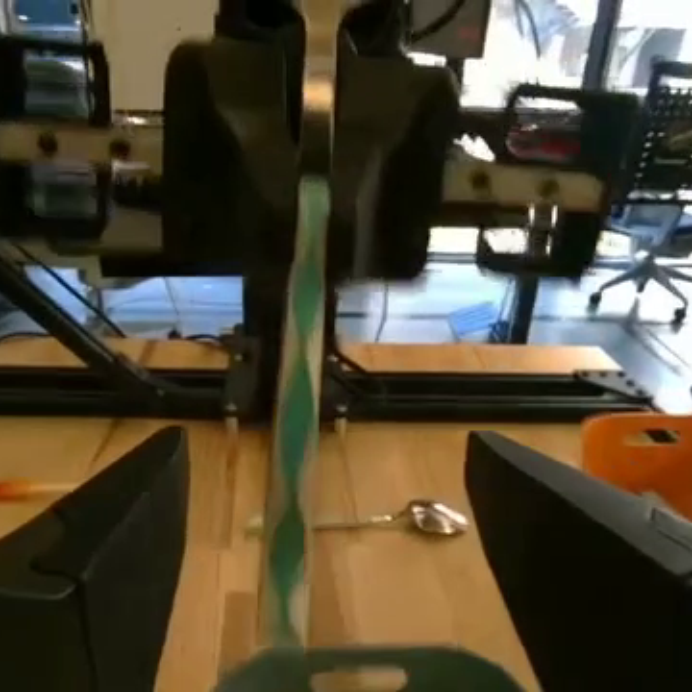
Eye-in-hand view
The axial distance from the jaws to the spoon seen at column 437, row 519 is 31.7 centimetres.
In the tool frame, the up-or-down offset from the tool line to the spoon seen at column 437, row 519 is 24.5 centimetres down.
